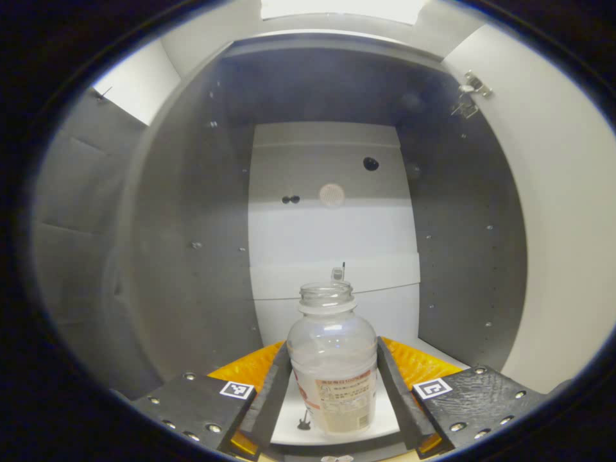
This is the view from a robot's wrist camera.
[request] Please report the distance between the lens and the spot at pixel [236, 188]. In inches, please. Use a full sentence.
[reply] In this image, the depth of the spot at pixel [236, 188] is roughly 12.4 inches.
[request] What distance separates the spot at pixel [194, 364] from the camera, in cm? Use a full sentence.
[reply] The range from the camera to the spot at pixel [194, 364] is 13.1 centimetres.
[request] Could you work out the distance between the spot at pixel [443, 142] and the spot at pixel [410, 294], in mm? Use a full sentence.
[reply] The vector from the spot at pixel [443, 142] to the spot at pixel [410, 294] has a length of 325 millimetres.
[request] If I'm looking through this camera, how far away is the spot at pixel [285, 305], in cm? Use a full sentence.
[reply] The z-distance from the camera to the spot at pixel [285, 305] is 35.3 centimetres.
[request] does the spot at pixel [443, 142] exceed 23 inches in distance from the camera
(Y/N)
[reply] N
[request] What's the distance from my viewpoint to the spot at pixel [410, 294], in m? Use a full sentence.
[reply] The distance between the lens and the spot at pixel [410, 294] is 0.351 metres.
